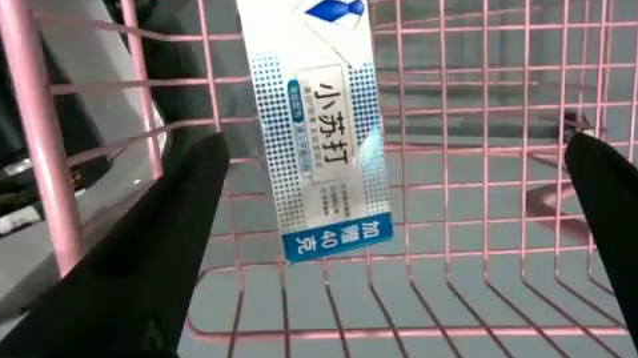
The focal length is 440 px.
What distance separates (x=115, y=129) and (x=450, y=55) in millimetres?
584

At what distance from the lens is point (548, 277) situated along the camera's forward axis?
884mm

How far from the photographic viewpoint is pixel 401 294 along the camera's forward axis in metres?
0.926

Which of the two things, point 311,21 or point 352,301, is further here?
point 352,301

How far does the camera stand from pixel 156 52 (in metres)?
0.717

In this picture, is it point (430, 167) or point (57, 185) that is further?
point (430, 167)

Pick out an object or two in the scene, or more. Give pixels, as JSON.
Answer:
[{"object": "pink mesh", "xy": [496, 84]}, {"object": "box", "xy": [322, 99]}]

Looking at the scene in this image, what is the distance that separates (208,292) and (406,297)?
16.57 inches

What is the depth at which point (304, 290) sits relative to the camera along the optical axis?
3.090ft

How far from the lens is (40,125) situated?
134 millimetres

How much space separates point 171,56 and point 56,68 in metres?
0.183

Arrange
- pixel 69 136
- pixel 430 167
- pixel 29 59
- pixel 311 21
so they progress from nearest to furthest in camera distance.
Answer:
1. pixel 29 59
2. pixel 311 21
3. pixel 69 136
4. pixel 430 167

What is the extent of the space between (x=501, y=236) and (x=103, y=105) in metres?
0.754

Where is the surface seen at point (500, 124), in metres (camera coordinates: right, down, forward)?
(0.357, -0.106, 0.835)

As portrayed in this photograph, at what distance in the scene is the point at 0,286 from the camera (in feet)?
2.359

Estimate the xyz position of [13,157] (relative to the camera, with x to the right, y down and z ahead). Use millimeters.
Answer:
(-465, -33, 705)

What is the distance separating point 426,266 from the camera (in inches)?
35.45

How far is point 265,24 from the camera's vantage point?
0.634 ft
